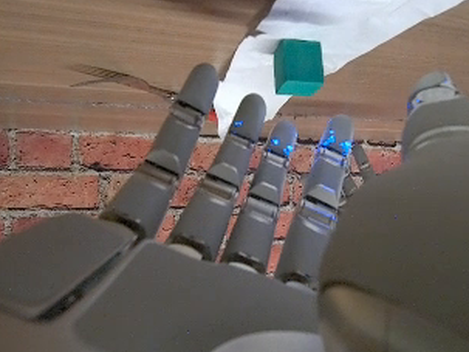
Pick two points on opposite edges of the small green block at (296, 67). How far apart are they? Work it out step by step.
True size ~ 3.1 cm
Opposite edges: (274, 67), (322, 67)
Size in the image = 322 - 274 = 48 px
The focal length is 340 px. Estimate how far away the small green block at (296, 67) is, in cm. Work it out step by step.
Distance from the camera = focal length * true size / size in the image = 340 * 3.1 / 48 = 22.0 cm
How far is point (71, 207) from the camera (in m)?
0.631
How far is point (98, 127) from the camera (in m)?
0.602
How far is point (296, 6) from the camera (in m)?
0.176
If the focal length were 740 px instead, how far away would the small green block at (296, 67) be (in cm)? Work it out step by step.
Distance from the camera = focal length * true size / size in the image = 740 * 3.1 / 48 = 47.8 cm
